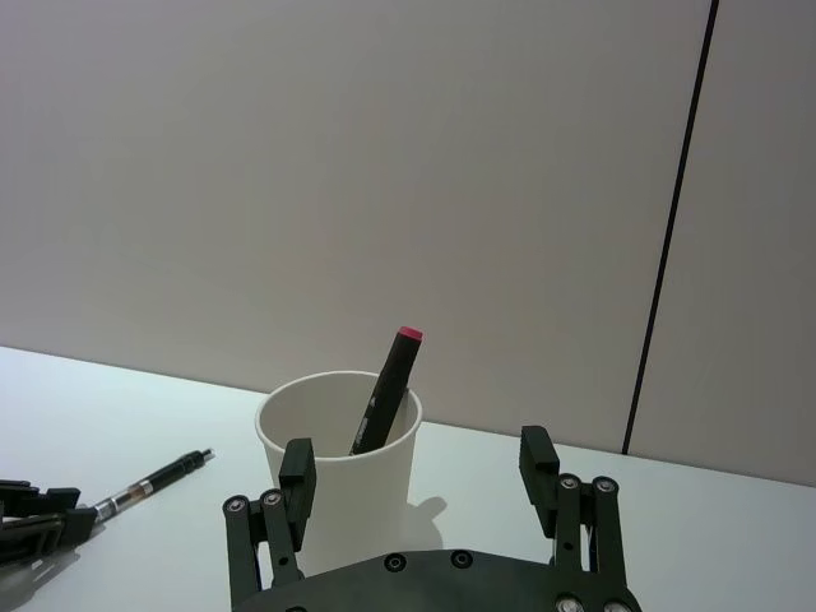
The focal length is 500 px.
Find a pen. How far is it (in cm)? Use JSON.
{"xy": [194, 459], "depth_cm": 39.1}
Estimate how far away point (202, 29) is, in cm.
38.6
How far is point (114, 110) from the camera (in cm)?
43.2
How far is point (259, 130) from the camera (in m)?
0.403
